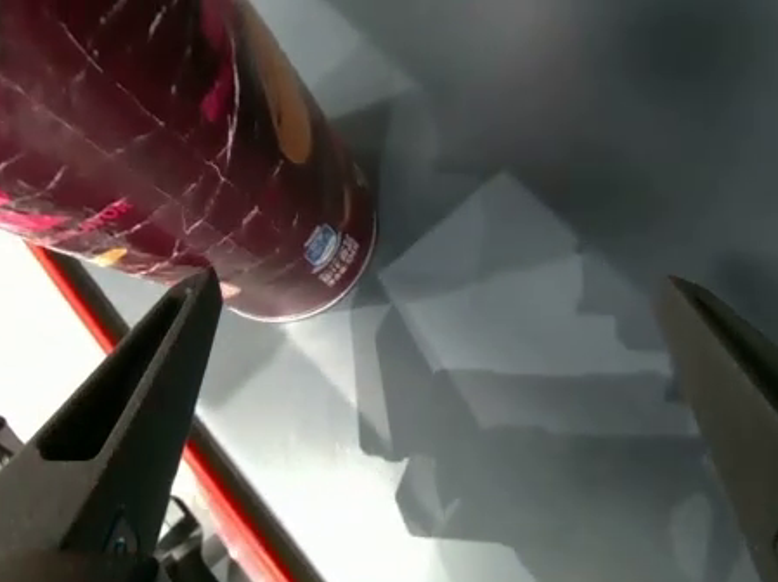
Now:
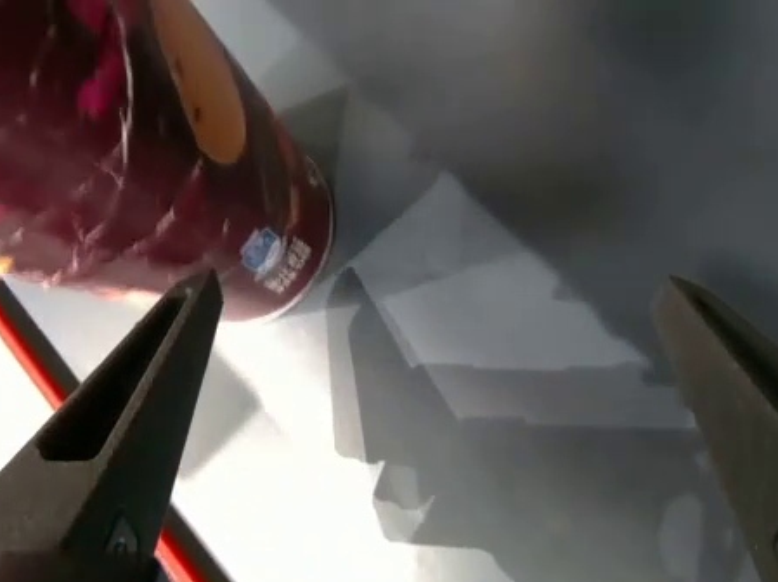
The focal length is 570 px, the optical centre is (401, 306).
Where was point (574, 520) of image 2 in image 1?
[589, 520]
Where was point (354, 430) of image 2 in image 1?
[380, 430]
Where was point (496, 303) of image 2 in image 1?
[519, 311]
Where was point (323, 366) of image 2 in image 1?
[352, 366]
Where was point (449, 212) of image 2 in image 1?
[476, 222]
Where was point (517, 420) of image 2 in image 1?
[537, 423]
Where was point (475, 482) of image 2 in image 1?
[496, 481]
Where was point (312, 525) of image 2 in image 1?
[339, 518]
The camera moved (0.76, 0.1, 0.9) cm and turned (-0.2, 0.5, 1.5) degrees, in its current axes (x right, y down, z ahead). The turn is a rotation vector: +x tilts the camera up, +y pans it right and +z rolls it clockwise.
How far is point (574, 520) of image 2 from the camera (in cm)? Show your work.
Same point in image 1: (589, 520)
Lens distortion: small
Without the rotation = (589, 520) rotated by (0.2, -0.5, -1.5) degrees = (589, 512)
Parallax in x = 589 − 574 = 15 px
Pixels from centre = 589 − 401 = 188 px
Depth = (focal length × move right − pixels from centre × move ahead) / parallax = (570 × 0.76 − 188 × 0.9) / 15 = (433.2 − 169.2) / 15 = 264 / 15 = 17.6 cm
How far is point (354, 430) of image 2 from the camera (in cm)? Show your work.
Same point in image 1: (380, 430)
Lens distortion: small
Without the rotation = (380, 430) rotated by (0.2, -0.5, -1.5) degrees = (378, 429)
Parallax in x = 378 − 354 = 24 px
Pixels from centre = 378 − 401 = -23 px
Depth = (focal length × move right − pixels from centre × move ahead) / parallax = (570 × 0.76 − (-23) × 0.9) / 24 = (433.2 − (-20.7)) / 24 = 453.9 / 24 = 18.9 cm
